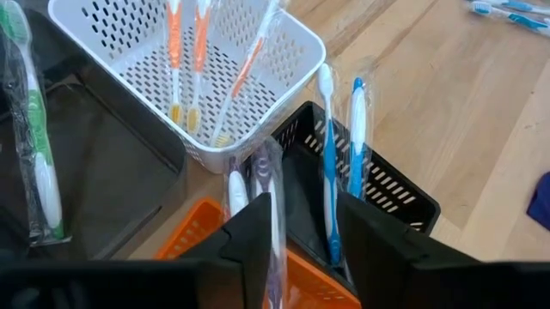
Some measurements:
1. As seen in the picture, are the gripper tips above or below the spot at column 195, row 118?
below
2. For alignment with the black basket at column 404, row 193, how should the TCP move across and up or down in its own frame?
right by 4.2 inches, then down by 2.6 inches
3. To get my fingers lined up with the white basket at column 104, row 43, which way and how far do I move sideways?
left by 7.2 inches
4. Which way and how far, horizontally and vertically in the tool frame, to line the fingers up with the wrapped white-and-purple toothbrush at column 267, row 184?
left by 0.7 inches, then down by 1.3 inches
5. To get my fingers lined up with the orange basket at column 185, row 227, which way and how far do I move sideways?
left by 3.1 inches
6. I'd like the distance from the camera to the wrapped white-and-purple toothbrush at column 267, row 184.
7.8 inches
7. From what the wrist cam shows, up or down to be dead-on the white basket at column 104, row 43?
up
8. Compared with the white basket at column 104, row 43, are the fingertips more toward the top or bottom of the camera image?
bottom
